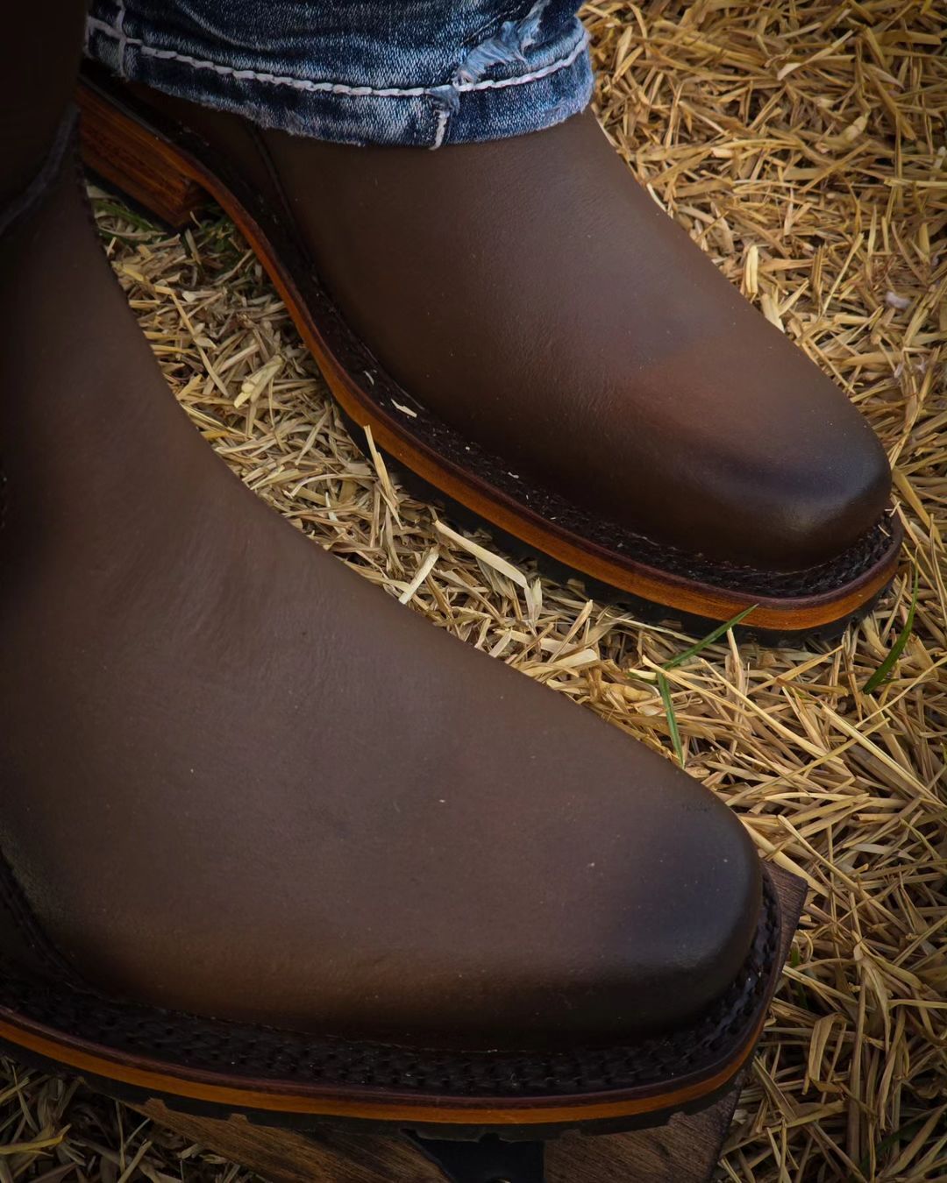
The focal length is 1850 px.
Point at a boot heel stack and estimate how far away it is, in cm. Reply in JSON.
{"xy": [135, 161], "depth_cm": 54.4}
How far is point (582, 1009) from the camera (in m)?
0.384
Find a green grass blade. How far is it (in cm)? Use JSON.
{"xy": [897, 642], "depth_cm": 49.6}
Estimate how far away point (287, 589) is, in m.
0.398
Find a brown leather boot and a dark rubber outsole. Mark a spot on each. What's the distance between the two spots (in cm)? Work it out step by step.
Brown leather boot: at (544, 352), depth ≈ 48.0 cm
Dark rubber outsole: at (453, 458), depth ≈ 50.2 cm
Difference across the image ≈ 3.5 cm
Depth difference = 50.2 − 48.0 = 2.2 cm
Straight-line distance = √(difference across the image² + depth difference²) = √(3.5² + 2.2²) = 4.1 cm
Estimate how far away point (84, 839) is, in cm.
38.0
